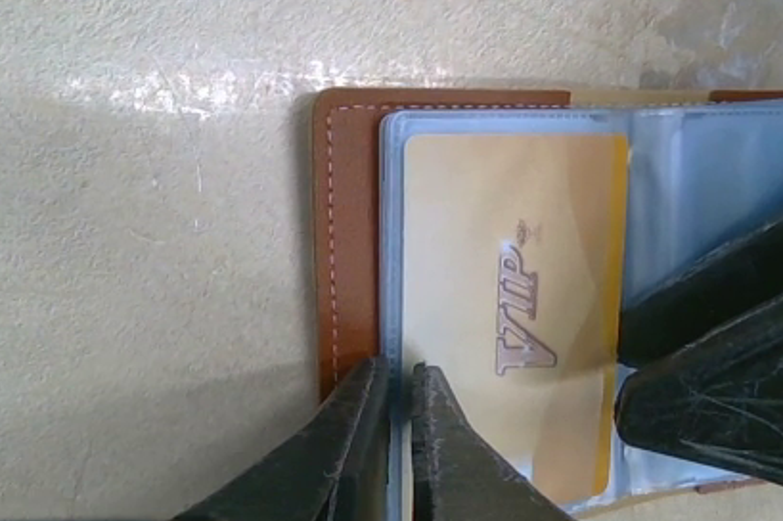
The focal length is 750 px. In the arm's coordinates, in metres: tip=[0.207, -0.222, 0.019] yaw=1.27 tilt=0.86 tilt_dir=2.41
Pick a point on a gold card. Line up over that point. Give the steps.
Gold card: pixel (514, 217)
Where the gripper would land: (394, 378)
Gap right in the picture ≈ 0.025 m
Gap up in the picture ≈ 0.032 m
Picture right, in the arm's axes = (cos(yaw), sin(yaw)) = (cos(1.27), sin(1.27)) = (0.296, 0.955)
Picture up, in the arm's axes = (-sin(yaw), cos(yaw)) = (-0.955, 0.296)
Move = gap right × picture right + gap up × picture up = 0.025 × (0.296, 0.955) + 0.032 × (-0.955, 0.296) = (-0.023, 0.033) m
Goal = tip + move = (0.207, -0.222) + (-0.023, 0.033) = (0.184, -0.189) m
Length of the move = √((-0.023)² + 0.033²) = 0.040 m
Lined up before the move (within 0.02 m)? 0.040 ≥ 0.02, so no
